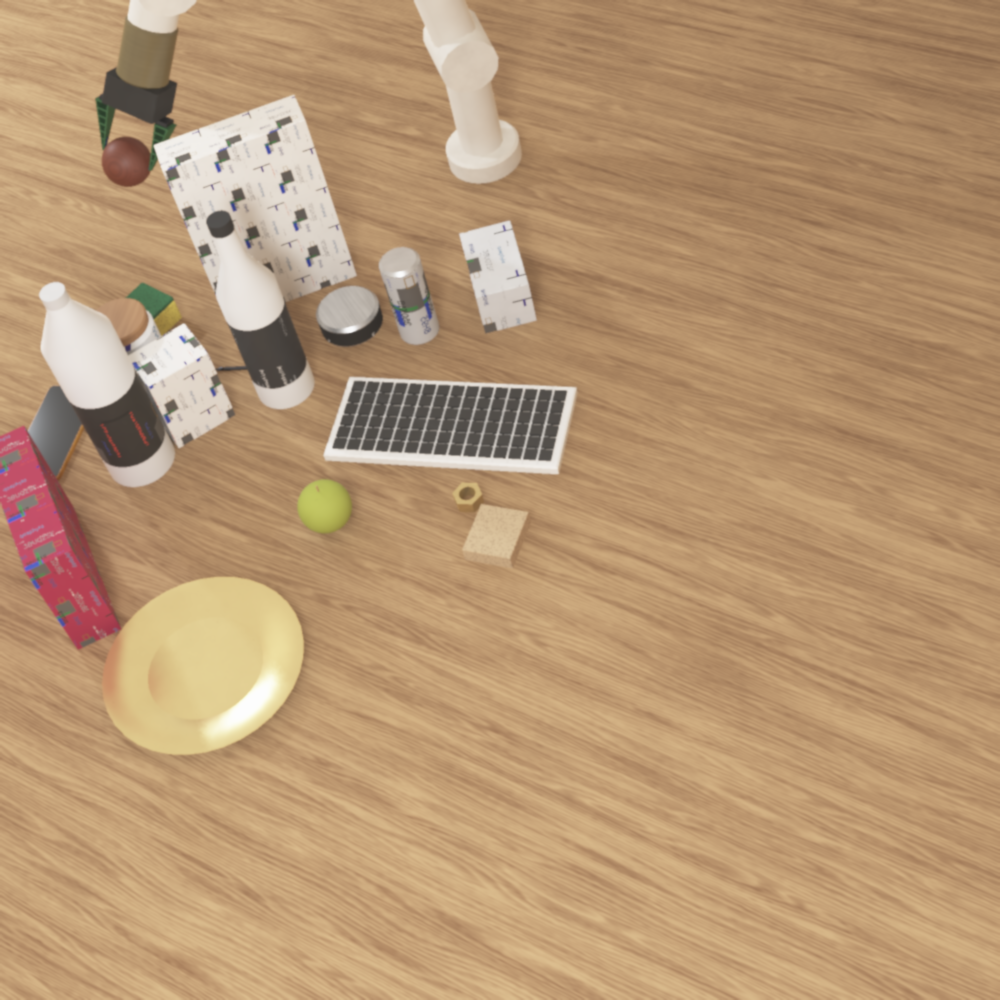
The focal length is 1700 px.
The box at (496, 536) is at a depth of 6.6ft.
Looking through the camera, the nut at (470, 503) is about 6.7ft away.
Seen from the camera, the spot at pixel (183, 365) lies at a depth of 7.0ft.
In this image, the depth of the spot at pixel (480, 438) is roughly 6.9ft.
